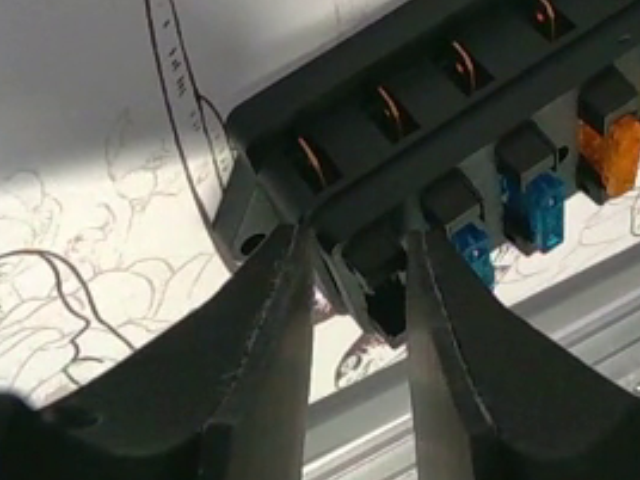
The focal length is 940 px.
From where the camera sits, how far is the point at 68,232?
154 mm

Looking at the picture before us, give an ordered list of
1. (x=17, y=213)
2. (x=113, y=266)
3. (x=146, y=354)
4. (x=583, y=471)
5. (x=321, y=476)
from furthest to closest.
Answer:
(x=321, y=476) → (x=113, y=266) → (x=17, y=213) → (x=146, y=354) → (x=583, y=471)

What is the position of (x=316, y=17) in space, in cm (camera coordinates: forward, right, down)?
(14.7, -0.1, -3.6)

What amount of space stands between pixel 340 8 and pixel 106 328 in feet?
0.245

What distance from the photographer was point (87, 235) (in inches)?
6.17

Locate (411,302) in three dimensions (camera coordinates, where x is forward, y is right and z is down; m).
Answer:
(0.135, 0.013, 0.009)

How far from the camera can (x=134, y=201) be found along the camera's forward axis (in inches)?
6.19

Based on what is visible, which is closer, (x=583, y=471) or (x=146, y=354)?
(x=583, y=471)

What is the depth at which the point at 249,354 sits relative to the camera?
97mm

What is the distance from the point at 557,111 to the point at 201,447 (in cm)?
10.1

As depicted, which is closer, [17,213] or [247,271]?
[247,271]

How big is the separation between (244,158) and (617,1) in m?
0.069

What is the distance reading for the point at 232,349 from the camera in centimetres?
9.6

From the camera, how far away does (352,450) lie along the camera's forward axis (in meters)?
0.288

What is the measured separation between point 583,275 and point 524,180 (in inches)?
6.33

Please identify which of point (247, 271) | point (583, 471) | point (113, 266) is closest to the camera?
point (583, 471)

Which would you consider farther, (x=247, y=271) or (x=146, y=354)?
(x=247, y=271)

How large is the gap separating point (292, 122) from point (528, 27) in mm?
44

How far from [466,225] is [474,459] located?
0.091m

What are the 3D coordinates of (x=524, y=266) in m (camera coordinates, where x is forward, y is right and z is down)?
(0.264, 0.058, 0.007)

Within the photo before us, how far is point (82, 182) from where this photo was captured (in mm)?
147

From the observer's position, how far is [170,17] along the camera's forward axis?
0.434ft

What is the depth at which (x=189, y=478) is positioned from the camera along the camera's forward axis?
69mm
